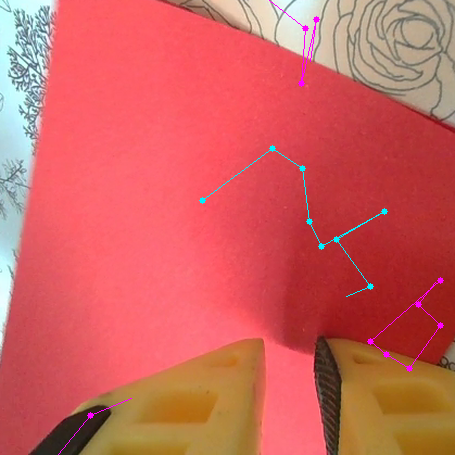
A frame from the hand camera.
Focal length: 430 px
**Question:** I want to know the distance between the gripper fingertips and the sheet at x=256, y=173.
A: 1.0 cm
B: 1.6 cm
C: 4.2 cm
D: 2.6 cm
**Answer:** C: 4.2 cm

